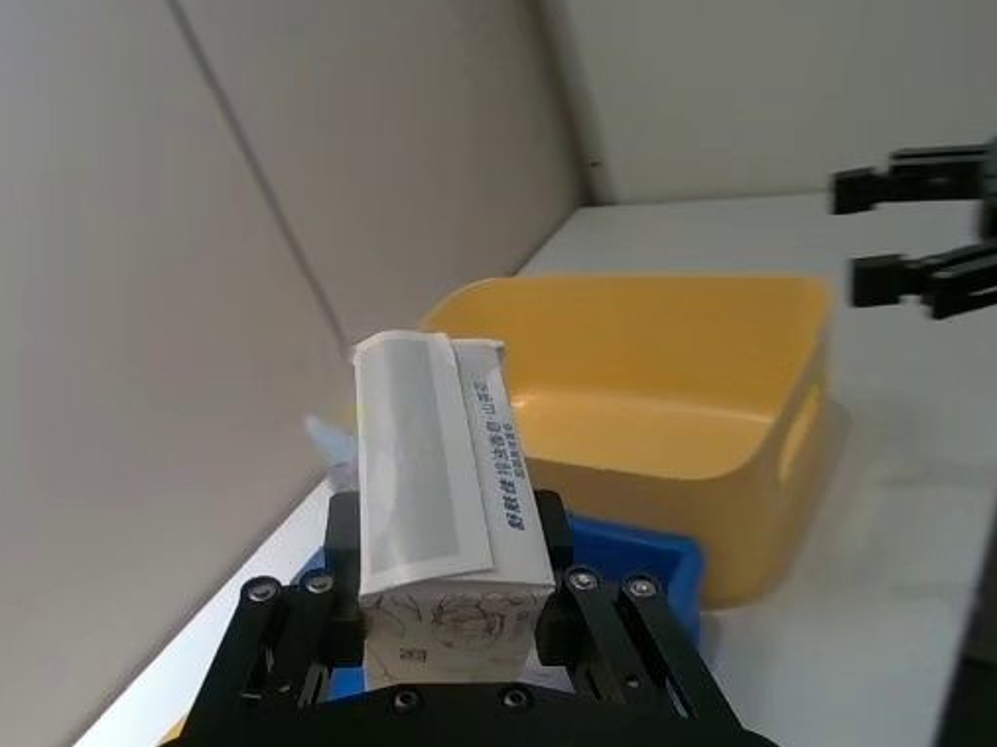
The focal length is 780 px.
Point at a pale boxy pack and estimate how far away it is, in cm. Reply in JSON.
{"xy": [452, 572], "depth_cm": 13.9}
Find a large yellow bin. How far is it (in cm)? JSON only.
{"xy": [672, 391], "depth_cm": 56.9}
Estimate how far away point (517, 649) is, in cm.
15.5
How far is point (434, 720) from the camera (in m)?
0.107
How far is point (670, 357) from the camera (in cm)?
54.7
